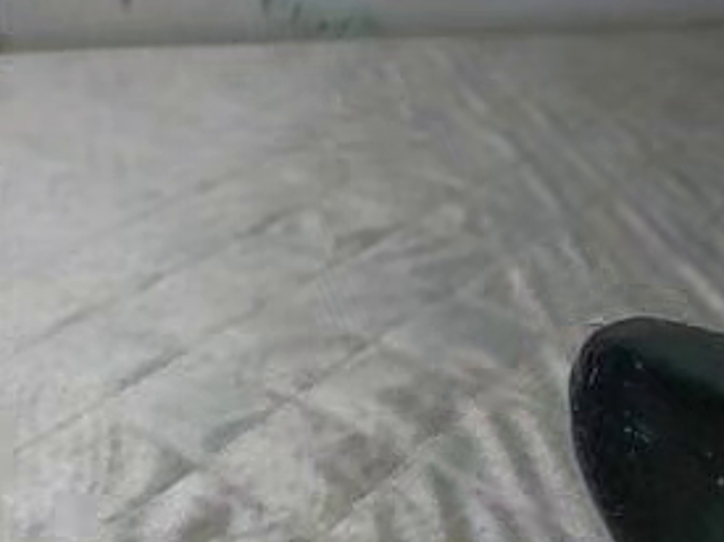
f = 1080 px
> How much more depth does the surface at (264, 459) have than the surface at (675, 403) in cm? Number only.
60.8
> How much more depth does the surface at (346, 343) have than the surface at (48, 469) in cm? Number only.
14.2
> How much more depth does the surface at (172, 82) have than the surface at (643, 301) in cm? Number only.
38.3
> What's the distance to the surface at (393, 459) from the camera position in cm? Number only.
70.7
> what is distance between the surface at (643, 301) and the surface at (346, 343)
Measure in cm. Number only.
24.4
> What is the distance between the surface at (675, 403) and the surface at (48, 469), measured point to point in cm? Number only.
63.8
